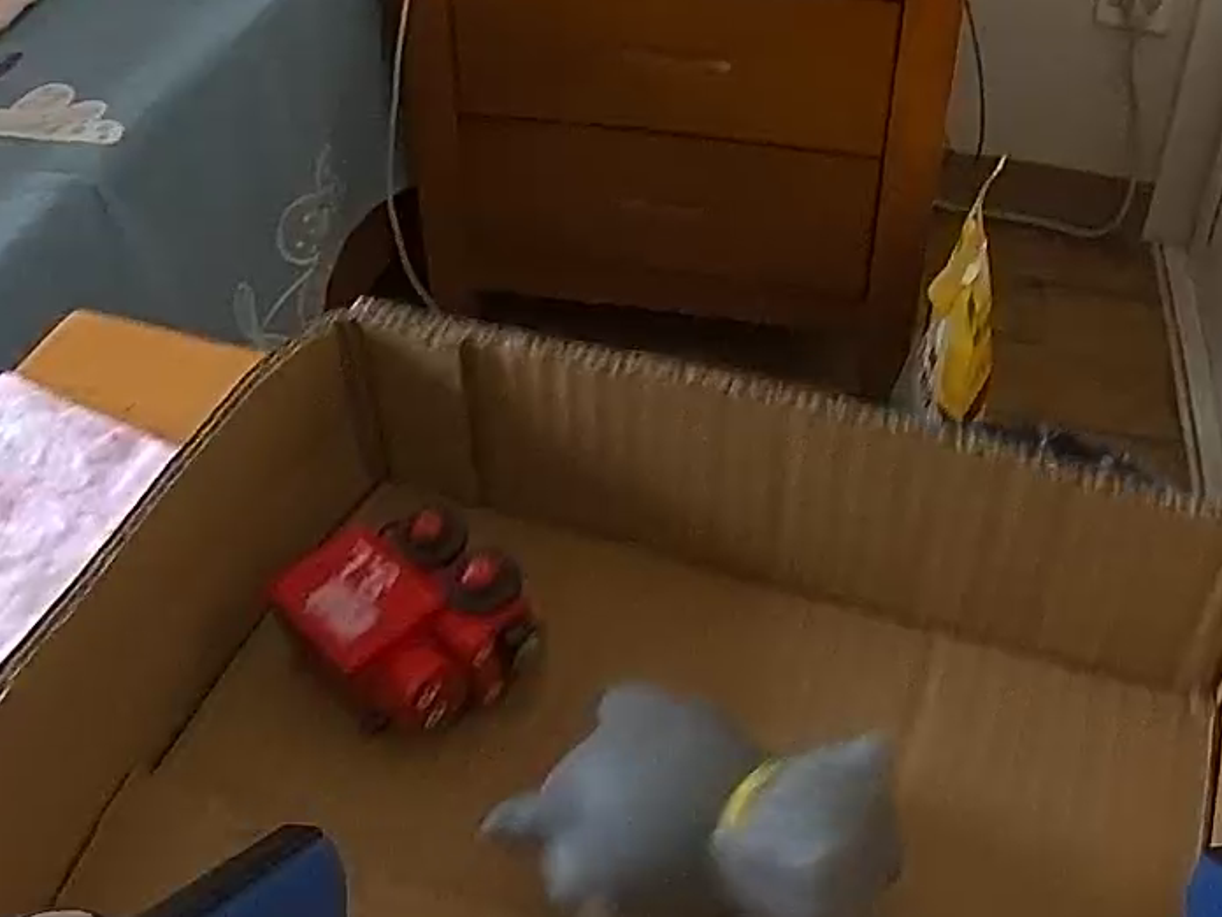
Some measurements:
Q1. Fingers open to 2cm. Is the red toy too wide for them? Return a boolean.
A1. true

Q2. To be horizontally centred in the wrist-camera photo, does the red toy need to move right or left?
A2. right

Q3. which way must the box at (1082, 659) travel sideways to end up centred in the photo?
A3. left

